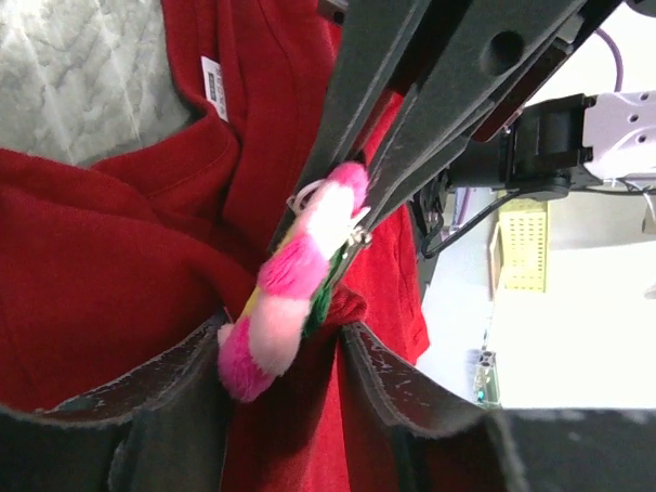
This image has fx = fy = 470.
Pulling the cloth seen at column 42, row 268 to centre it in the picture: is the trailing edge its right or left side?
Left
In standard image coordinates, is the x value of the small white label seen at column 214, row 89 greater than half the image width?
No
